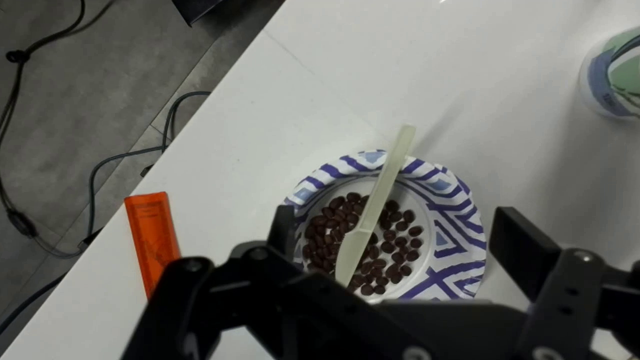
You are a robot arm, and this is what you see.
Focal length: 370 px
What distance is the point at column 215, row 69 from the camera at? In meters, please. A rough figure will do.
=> ~1.07m
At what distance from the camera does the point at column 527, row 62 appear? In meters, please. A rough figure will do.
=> ~0.26m
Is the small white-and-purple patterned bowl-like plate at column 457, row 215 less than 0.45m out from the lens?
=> Yes
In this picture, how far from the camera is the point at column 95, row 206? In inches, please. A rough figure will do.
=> ~45in
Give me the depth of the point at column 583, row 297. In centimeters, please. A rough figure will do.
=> ~9cm
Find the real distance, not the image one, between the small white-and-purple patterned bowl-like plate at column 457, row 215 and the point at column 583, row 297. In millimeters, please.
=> ~160mm
